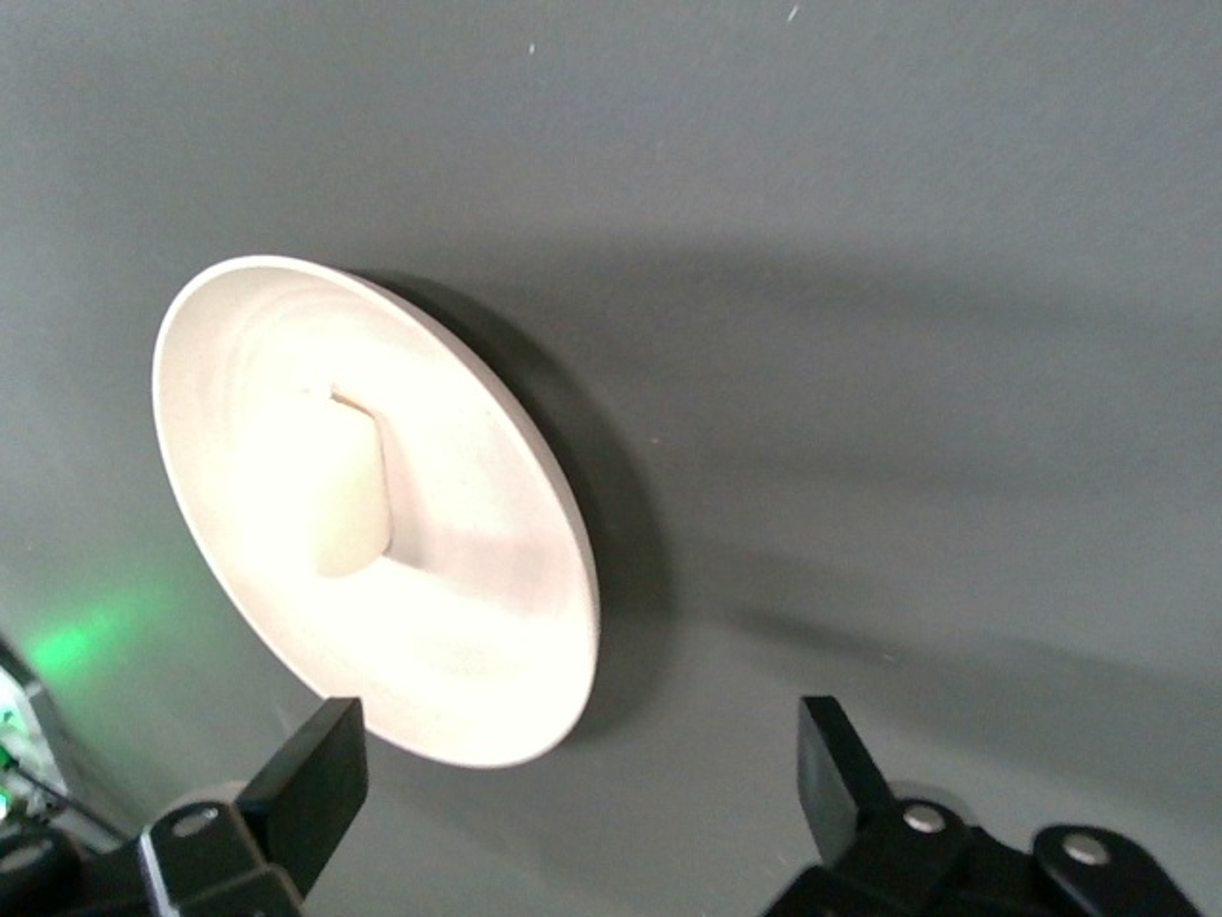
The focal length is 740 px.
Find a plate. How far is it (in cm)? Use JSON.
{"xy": [459, 631], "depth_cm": 27.9}
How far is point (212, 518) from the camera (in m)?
0.300
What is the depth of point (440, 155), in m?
0.203
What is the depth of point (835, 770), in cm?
12.0
